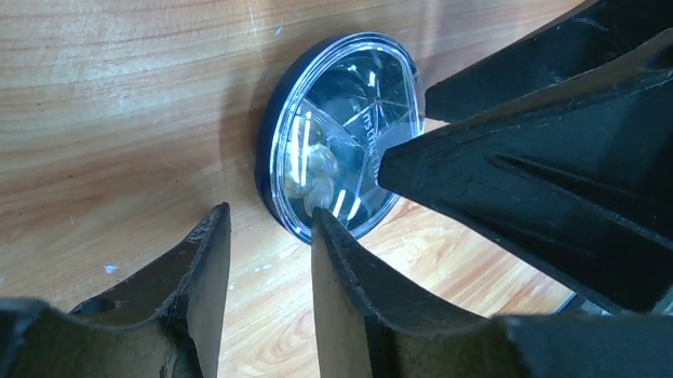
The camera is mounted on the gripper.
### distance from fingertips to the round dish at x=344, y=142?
That's about 38 mm.

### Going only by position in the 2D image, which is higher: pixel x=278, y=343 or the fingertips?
In the 2D image, the fingertips appear higher than pixel x=278, y=343.

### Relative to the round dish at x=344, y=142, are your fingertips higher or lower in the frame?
The fingertips are lower in the frame.

